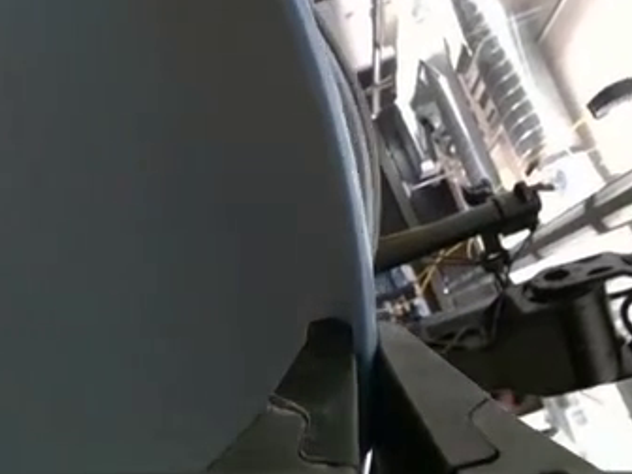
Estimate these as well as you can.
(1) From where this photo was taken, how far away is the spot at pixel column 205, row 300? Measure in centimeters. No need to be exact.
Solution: 14 cm
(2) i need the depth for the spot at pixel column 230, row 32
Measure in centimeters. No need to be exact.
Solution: 12 cm
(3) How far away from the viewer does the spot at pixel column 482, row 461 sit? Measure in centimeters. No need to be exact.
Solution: 6 cm
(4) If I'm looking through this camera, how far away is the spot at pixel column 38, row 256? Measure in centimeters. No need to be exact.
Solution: 16 cm
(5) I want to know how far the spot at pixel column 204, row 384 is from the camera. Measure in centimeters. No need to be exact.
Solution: 15 cm
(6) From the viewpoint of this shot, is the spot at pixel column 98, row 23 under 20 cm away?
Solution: yes
